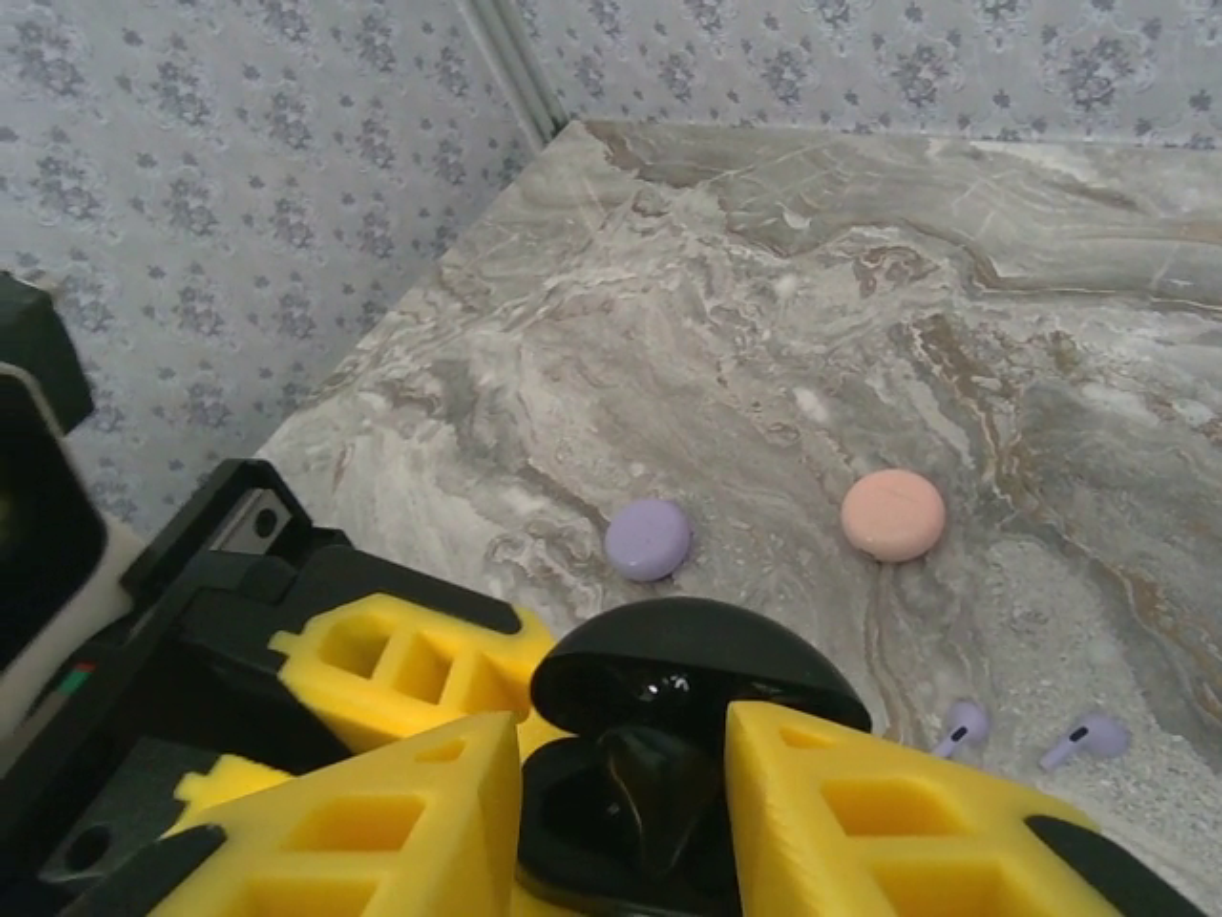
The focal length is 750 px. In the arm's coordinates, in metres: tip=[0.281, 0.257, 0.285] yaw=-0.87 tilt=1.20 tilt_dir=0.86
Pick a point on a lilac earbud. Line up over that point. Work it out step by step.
Lilac earbud: pixel (1096, 734)
Where the gripper would land: (624, 743)
Gap right in the picture ≈ 0.102 m
Gap up in the picture ≈ 0.075 m
Picture right, in the arm's axes = (cos(yaw), sin(yaw)) = (cos(-0.87), sin(-0.87)) = (0.645, -0.764)
Picture up, in the arm's axes = (-sin(yaw), cos(yaw)) = (0.764, 0.645)
Move = gap right × picture right + gap up × picture up = 0.102 × (0.645, -0.764) + 0.075 × (0.764, 0.645) = (0.123, -0.030) m
Target = tip + move = (0.281, 0.257) + (0.123, -0.030) = (0.404, 0.227) m
Length of the move = √(0.123² + (-0.030)²) = 0.127 m
Already lined up (within 0.02 m)? 0.127 ≥ 0.02, so no
